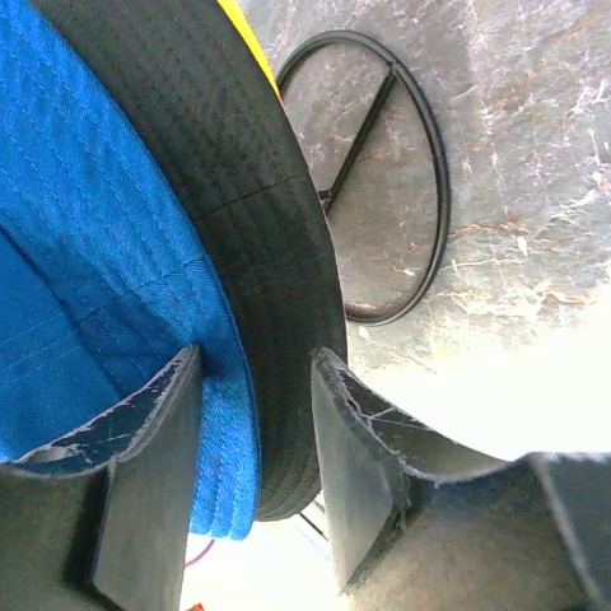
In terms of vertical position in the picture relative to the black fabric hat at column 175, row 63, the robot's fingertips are further down.
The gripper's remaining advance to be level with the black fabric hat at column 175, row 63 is 3.8 cm.
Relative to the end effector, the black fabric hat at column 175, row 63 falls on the left.
